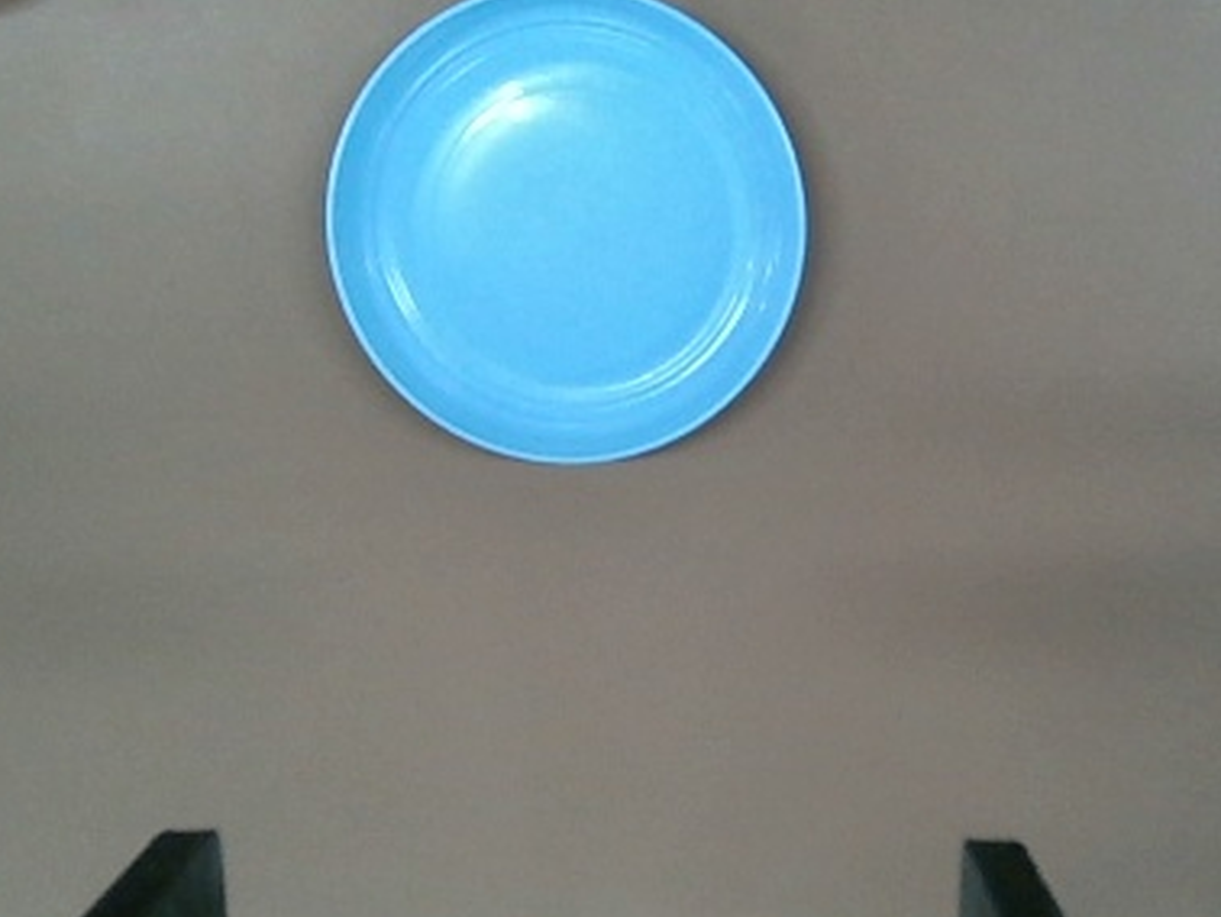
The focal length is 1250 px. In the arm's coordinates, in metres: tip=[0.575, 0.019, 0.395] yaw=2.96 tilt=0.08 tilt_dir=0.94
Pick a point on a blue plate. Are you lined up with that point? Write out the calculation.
Blue plate: at (566, 214)
Where the gripper would land: (681, 390)
Offset right in the image ≈ -0.047 m
Offset up in the image ≈ 0.075 m
Image right, in the arm's axes = (cos(yaw), sin(yaw)) = (cos(2.96), sin(2.96)) = (-0.984, 0.181)
Image up, in the arm's axes = (-sin(yaw), cos(yaw)) = (-0.181, -0.984)
Move = offset right × image right + offset up × image up = -0.047 × (-0.984, 0.181) + 0.075 × (-0.181, -0.984) = (0.033, -0.082) m
New position = tip + move = (0.575, 0.019) + (0.033, -0.082) = (0.608, -0.063) m
Distance to move = √(0.033² + (-0.082)²) = 0.088 m
Lined up (within 0.02 m)? 0.088 ≥ 0.02, so no
